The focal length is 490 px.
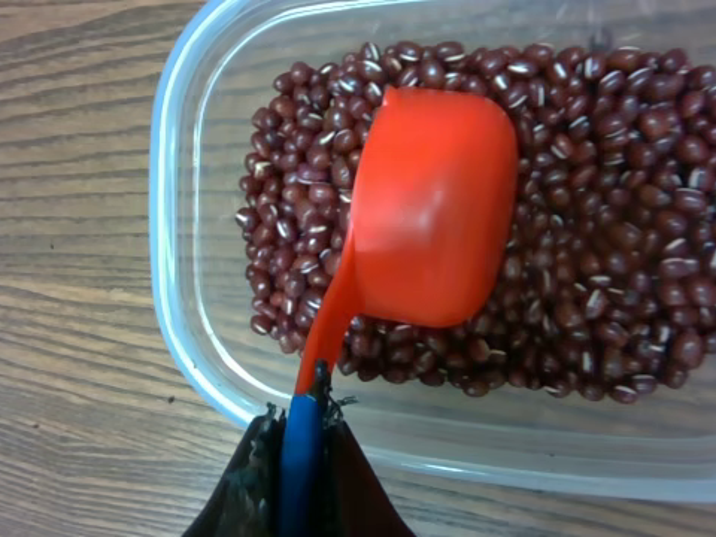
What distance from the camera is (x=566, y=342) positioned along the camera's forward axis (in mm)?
134

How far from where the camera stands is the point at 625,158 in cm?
13.3

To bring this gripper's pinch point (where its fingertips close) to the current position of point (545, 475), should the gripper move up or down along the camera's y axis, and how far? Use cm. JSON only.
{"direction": "down", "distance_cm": 4.0}

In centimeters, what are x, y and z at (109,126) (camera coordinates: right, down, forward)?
(-10.5, -6.1, 19.6)

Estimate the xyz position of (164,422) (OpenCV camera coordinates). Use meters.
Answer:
(-0.085, 0.068, 0.205)

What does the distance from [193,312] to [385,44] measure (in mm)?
127

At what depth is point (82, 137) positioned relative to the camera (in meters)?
0.199

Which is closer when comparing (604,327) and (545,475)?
(604,327)

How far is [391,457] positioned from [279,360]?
0.188ft

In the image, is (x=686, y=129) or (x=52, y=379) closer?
(x=686, y=129)

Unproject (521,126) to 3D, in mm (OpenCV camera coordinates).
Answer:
(44, -39, 135)

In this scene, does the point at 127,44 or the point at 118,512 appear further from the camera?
the point at 118,512

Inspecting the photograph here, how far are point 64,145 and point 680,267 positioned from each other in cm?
22.7

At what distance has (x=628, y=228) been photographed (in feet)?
0.434

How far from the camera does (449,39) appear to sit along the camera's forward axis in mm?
171

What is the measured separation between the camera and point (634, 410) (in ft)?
0.568

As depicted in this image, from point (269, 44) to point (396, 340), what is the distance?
12.2 centimetres

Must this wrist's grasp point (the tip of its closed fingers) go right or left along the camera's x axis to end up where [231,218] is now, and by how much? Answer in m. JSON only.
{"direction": "left", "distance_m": 0.042}

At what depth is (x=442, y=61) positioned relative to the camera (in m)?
0.136

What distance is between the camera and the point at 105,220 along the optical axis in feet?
0.657

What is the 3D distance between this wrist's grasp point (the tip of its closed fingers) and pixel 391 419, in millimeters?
99

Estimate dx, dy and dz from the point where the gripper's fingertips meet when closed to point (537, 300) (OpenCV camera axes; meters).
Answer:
(0.058, -0.026, 0.044)

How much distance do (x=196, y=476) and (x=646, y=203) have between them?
0.195 meters

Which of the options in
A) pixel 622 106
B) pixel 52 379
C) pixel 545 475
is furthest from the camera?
pixel 52 379

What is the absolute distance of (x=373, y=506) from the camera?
61 mm

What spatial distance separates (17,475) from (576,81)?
28.5 cm

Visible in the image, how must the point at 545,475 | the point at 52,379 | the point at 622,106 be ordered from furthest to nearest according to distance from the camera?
the point at 52,379 > the point at 545,475 > the point at 622,106
